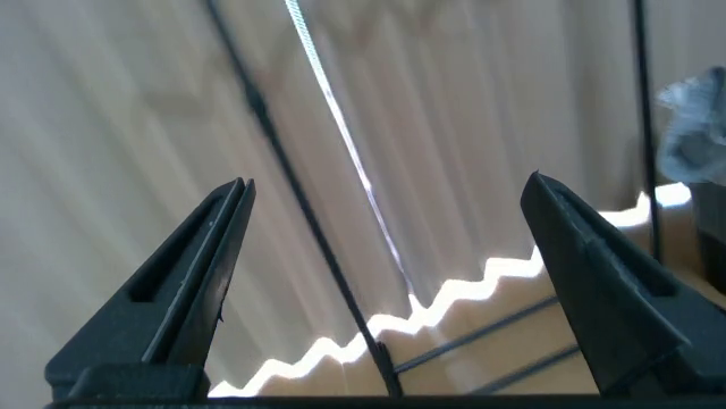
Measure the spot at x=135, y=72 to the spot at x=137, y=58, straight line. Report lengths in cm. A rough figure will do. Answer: approx. 3 cm
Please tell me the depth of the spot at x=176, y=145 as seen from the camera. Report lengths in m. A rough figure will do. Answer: approx. 0.89 m
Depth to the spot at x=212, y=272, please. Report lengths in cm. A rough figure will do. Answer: approx. 15 cm
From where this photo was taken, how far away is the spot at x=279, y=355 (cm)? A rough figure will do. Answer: approx. 117 cm
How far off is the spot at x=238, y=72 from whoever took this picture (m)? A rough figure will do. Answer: approx. 0.84 m
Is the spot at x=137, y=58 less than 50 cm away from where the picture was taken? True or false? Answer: false
